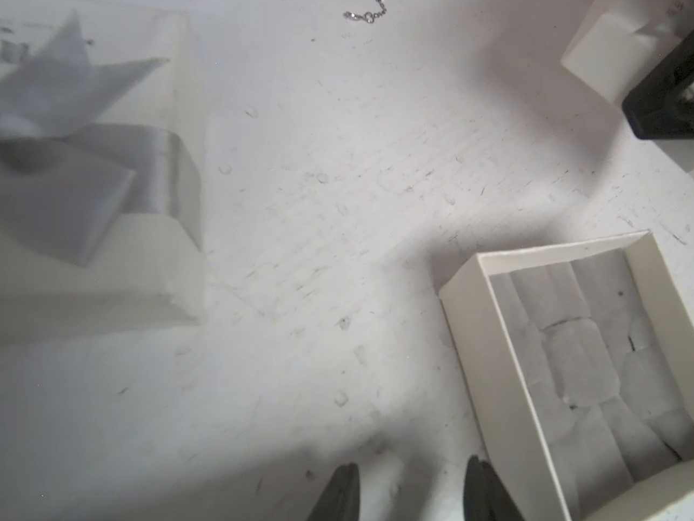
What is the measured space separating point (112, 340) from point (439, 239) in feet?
0.34

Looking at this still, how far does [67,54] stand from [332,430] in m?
0.11

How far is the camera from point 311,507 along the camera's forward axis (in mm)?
99

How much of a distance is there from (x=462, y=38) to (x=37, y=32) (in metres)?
0.16

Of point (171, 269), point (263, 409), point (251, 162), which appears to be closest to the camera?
point (171, 269)

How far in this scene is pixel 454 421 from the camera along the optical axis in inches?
4.37

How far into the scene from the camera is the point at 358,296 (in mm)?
121

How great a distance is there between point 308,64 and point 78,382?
0.411ft

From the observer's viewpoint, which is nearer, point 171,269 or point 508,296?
point 171,269

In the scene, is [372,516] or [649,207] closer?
[372,516]

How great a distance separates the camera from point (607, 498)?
8.8 centimetres

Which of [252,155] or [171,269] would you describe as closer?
[171,269]

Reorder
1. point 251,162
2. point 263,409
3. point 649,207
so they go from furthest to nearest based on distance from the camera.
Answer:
1. point 649,207
2. point 251,162
3. point 263,409

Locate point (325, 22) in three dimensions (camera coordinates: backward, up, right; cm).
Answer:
(-16.4, 9.6, -0.8)

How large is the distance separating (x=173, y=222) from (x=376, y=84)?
10.4 cm

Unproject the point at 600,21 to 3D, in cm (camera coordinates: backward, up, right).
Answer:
(-10.0, 6.8, 7.7)

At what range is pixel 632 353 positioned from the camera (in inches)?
4.16

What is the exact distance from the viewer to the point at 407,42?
6.60 inches

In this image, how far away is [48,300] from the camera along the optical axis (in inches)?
3.24

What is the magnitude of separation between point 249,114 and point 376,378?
0.322 ft

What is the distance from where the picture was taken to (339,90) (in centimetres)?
15.1

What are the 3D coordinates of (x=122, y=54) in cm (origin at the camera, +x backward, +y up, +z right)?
(-9.7, 4.5, -5.1)

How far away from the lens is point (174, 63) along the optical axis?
100 mm
